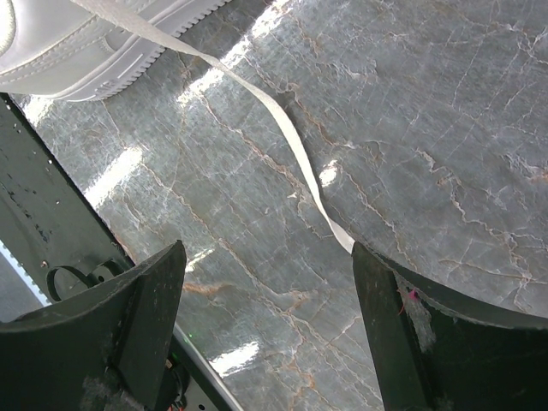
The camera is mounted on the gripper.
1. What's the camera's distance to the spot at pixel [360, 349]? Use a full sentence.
Looking through the camera, the spot at pixel [360, 349] is about 233 millimetres away.
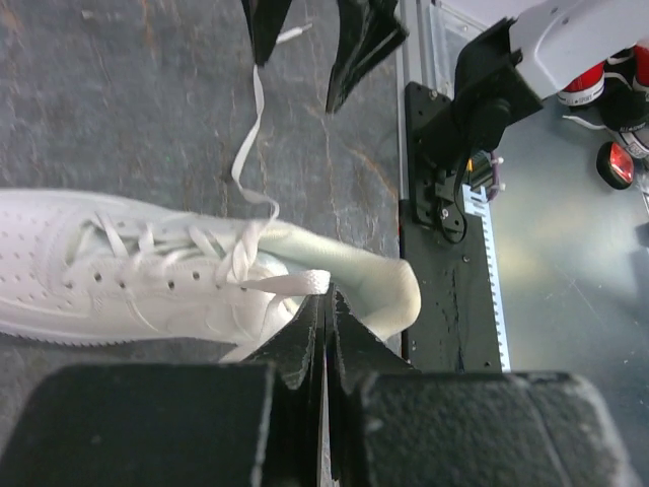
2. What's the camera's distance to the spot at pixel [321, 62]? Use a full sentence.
Looking through the camera, the spot at pixel [321, 62] is about 453 millimetres away.
